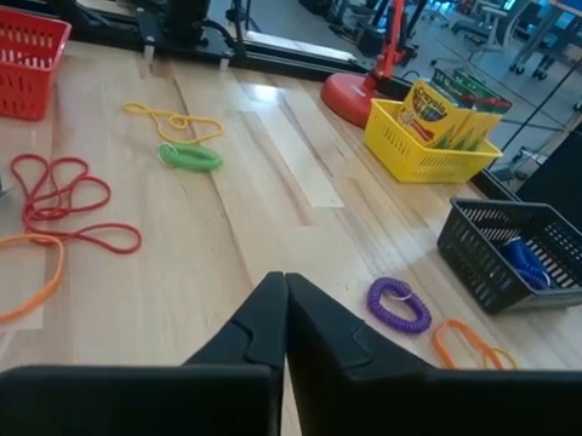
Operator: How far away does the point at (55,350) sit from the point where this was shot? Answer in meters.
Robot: The camera is 0.203 meters from the point at (55,350).
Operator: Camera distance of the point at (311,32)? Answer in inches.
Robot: About 136.2 inches.
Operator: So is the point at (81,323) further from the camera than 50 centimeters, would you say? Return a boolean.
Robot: false
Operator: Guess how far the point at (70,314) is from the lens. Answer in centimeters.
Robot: About 22.1 centimeters from the camera.
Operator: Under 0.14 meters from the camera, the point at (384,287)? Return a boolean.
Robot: false
